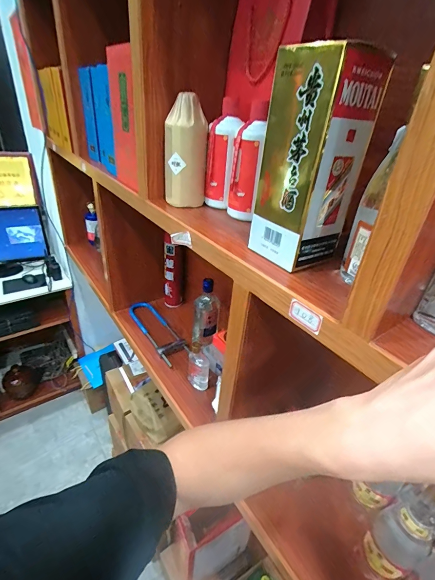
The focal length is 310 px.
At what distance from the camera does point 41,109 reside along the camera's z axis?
125.5 centimetres

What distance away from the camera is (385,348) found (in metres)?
0.286

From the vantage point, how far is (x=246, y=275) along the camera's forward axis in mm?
419

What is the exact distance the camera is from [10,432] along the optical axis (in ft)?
5.800

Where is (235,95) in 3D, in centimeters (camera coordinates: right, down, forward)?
(3.1, -34.2, 53.9)

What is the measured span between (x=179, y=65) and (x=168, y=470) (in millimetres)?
614

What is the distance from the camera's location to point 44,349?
2.167m

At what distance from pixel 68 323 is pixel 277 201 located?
5.586 ft

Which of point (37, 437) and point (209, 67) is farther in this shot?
point (37, 437)

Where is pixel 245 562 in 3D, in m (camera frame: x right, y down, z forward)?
(0.108, 1.066, 1.202)

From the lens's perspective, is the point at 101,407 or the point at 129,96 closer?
the point at 129,96

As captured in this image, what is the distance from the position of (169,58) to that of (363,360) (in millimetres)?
555

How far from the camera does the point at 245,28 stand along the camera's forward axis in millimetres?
531

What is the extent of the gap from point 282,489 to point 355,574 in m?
0.166

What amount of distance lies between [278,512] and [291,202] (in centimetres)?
58.2

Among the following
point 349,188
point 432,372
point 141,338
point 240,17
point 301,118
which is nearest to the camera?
point 432,372

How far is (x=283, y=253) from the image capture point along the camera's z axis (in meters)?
0.395

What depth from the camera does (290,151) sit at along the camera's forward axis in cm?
34.6

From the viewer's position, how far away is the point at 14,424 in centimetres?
179.5

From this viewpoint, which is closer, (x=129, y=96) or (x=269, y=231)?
(x=269, y=231)

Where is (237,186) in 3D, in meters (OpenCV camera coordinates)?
(0.035, -0.178, 0.531)

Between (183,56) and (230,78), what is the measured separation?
9.0cm

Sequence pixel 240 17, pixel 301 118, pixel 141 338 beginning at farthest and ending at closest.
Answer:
1. pixel 141 338
2. pixel 240 17
3. pixel 301 118
